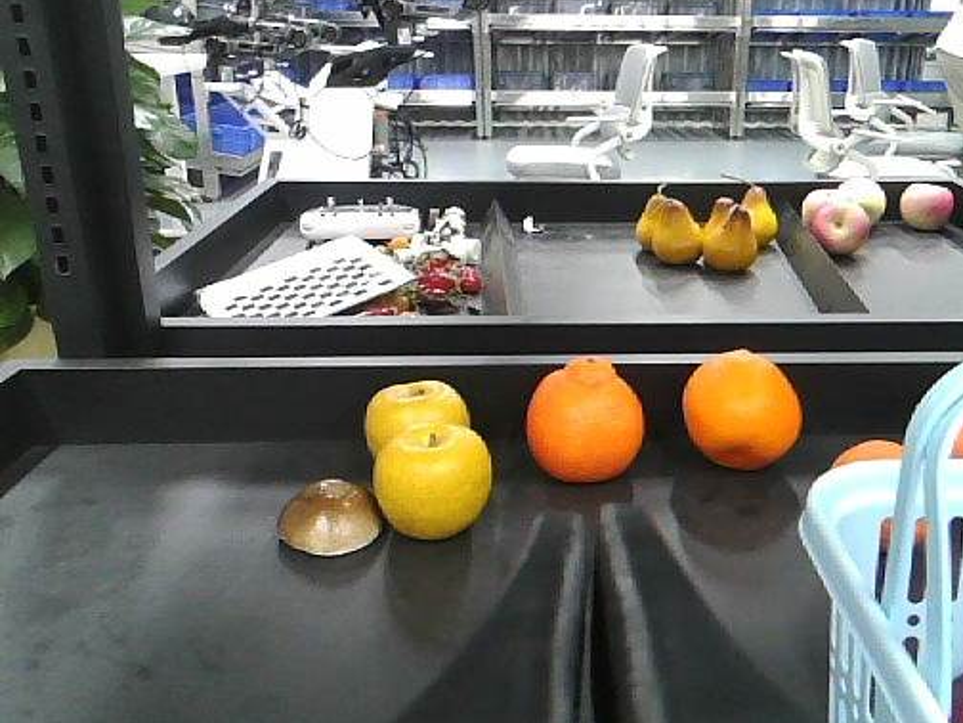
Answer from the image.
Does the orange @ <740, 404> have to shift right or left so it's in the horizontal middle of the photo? left
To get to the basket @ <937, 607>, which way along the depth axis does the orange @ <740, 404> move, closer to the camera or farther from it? closer
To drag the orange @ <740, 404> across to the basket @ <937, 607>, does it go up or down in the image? down
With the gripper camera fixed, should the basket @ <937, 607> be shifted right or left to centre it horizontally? left
